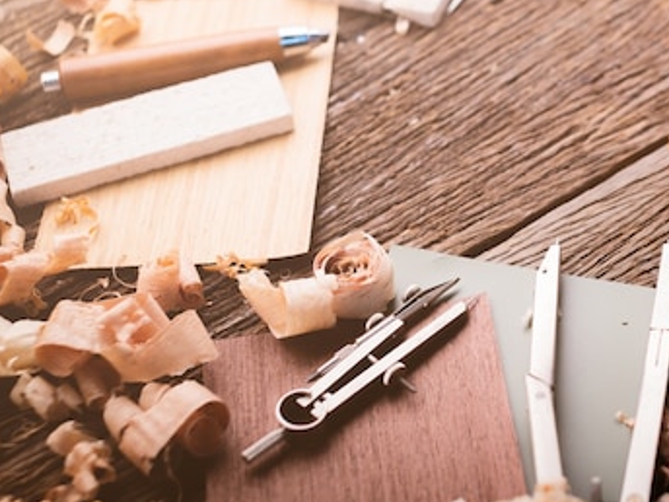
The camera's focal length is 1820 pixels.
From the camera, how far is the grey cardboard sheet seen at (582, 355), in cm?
about 58.3 cm

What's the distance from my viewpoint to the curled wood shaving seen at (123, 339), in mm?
about 584 mm

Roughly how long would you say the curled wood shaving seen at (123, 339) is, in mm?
about 56 mm

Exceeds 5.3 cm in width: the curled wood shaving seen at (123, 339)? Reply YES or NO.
NO

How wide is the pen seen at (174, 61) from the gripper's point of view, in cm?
about 1.5 cm

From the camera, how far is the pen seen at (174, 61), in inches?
about 26.3 in

